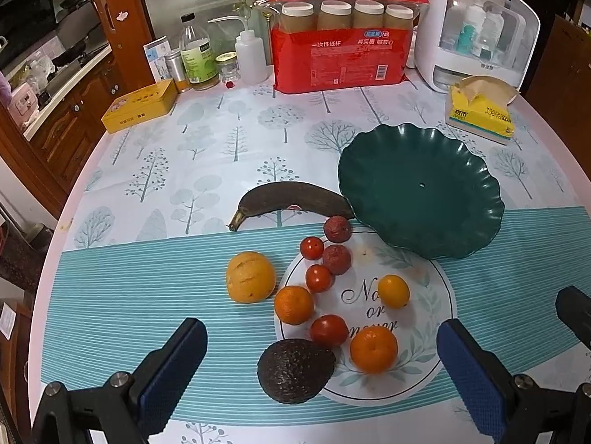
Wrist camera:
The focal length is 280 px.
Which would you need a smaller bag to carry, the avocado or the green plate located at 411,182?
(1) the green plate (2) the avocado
2
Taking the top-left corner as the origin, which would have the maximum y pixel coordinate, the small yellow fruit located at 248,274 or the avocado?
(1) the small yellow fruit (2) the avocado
2
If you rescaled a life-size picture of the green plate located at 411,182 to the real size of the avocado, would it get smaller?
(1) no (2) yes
2
